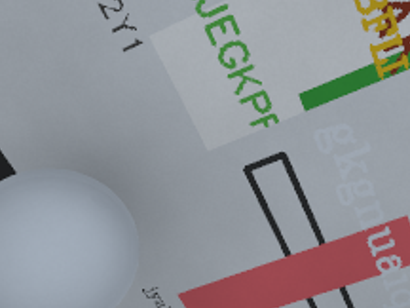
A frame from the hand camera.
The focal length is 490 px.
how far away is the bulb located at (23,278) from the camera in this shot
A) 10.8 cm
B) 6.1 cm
A) 10.8 cm
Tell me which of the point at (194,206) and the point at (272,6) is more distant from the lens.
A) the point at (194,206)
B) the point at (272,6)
A) the point at (194,206)
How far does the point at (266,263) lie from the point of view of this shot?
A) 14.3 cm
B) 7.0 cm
A) 14.3 cm
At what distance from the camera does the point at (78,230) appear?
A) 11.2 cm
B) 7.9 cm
A) 11.2 cm
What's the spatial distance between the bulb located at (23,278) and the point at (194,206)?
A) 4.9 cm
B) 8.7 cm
A) 4.9 cm
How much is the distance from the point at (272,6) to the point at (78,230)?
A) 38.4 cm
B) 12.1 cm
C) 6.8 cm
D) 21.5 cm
C) 6.8 cm
